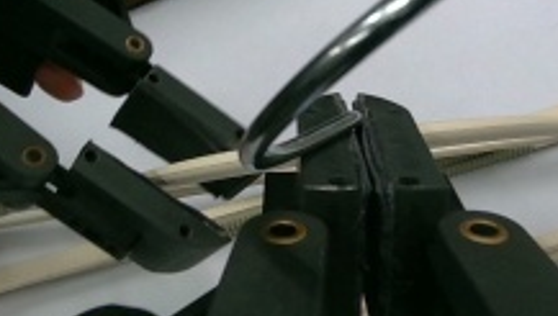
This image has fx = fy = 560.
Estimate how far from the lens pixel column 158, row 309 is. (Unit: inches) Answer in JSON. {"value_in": 8.7}
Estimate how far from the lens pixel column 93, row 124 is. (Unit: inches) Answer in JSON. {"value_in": 11.6}
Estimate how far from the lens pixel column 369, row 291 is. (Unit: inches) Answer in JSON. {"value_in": 3.4}
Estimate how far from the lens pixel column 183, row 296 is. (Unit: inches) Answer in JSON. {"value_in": 8.8}
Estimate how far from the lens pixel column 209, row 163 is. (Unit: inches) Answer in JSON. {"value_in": 6.3}
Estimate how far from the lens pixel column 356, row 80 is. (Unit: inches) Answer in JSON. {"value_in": 11.4}
